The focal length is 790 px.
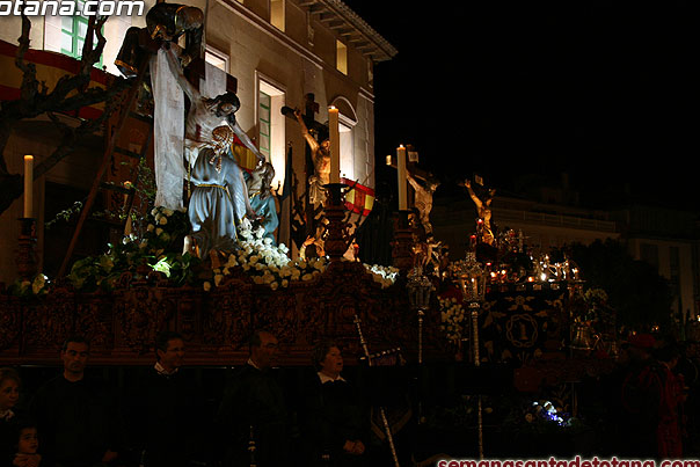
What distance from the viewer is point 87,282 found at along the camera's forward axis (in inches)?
338

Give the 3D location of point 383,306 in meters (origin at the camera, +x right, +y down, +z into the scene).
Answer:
(0.31, 0.68, 7.40)

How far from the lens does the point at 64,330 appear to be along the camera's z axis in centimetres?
845

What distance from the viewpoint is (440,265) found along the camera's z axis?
1308 cm

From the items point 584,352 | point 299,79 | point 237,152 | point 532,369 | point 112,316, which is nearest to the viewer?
point 532,369

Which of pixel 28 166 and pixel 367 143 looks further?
pixel 367 143

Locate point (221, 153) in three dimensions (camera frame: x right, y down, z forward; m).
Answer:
(-1.56, -0.98, 9.64)

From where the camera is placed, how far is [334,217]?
7093 mm

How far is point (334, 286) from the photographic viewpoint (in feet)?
23.2

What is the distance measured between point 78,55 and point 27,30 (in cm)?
423

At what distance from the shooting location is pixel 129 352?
795 centimetres

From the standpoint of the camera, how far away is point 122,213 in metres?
10.6

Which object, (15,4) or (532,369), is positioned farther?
(15,4)

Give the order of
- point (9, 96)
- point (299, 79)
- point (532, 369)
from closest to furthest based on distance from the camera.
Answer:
1. point (532, 369)
2. point (9, 96)
3. point (299, 79)

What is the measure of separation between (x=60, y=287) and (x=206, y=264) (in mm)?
1657

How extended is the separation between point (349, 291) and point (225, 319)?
4.62 ft

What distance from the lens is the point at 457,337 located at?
33.8 feet

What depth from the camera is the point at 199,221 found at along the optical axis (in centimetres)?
903

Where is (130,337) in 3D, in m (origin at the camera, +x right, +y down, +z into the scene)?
(-2.22, 1.05, 7.95)

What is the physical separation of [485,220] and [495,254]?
15.6ft

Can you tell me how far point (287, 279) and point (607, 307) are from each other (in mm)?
8360

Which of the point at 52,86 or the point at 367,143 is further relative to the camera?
the point at 367,143

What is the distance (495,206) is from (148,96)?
38.7 metres
